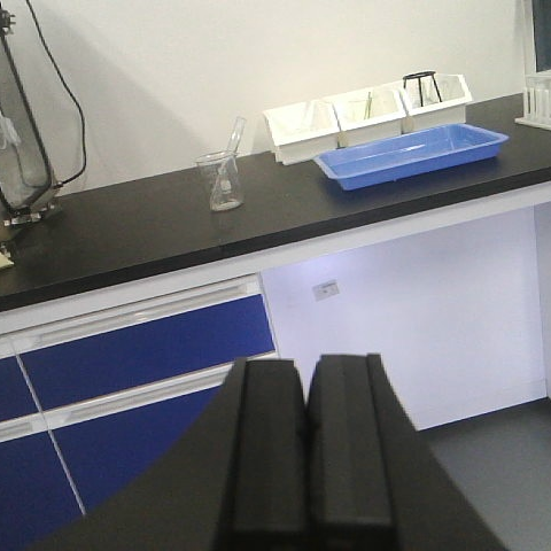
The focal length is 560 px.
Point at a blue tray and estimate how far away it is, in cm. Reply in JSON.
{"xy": [366, 160], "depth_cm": 117.8}
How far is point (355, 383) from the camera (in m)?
0.101
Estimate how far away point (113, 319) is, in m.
0.891
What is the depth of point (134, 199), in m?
1.291
